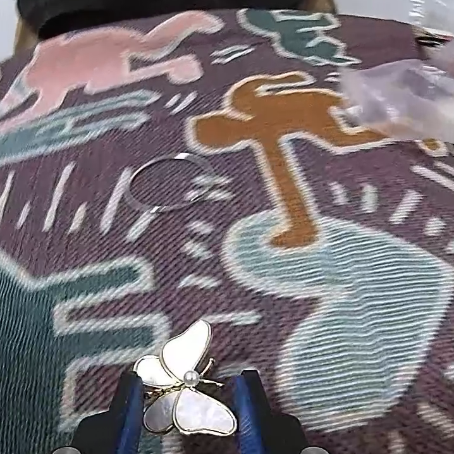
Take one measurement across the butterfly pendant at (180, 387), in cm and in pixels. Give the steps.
Actual size ≈ 3.2 cm
Opposite edges: (167, 340), (193, 434)
Size in pixels = √((193 - 167)² + (434 - 340)²) = 98 px
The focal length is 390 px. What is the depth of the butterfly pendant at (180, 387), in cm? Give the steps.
Distance from the camera = focal length · actual size / size in pixels = 390 · 3.2 / 98 = 12.7 cm
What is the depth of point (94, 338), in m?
0.167
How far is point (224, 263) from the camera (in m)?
0.180
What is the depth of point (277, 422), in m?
0.092
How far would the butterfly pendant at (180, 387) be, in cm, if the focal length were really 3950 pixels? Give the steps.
Distance from the camera = focal length · actual size / size in pixels = 3950 · 3.2 / 98 = 129.0 cm
